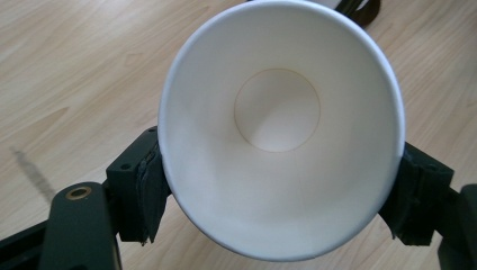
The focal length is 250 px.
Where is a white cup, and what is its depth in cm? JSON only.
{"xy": [282, 110], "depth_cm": 12.7}
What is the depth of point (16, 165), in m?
0.199
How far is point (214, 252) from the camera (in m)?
0.200
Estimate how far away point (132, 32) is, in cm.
24.8
